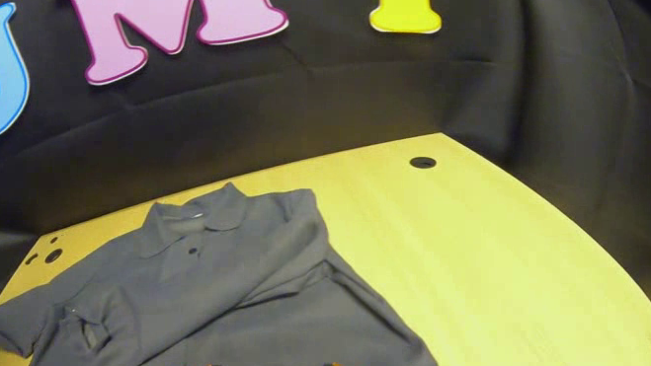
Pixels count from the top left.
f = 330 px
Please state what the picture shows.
The picture shows a dark grey collared shirt lying on a light wooden table, with black fabric and colourful letters behind it.
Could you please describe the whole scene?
A dark, long-sleeved garment with a collar is spread on a pale yellow wooden surface, with one sleeve lying across its front. Black material surrounds the far side of the surface. Parts of large pink, blue and yellow letter shapes are visible along the top of the view.
Is the gap between the camera and the point at (447, 24) smaller than 1000 mm? Answer yes or no.
Yes
Which is the more faraway one, the point at (139, 36) or the point at (355, 45)?
The point at (355, 45)
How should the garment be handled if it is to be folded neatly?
Smooth it flat and straighten the sleeves first.
Depth of the yellow wooden table at pixel (517, 267) from the viewer (mm)? Roughly is fine.
340 mm
Estimate the distance between the camera and the point at (92, 355). I need it in mm. Roughly is fine.
253 mm
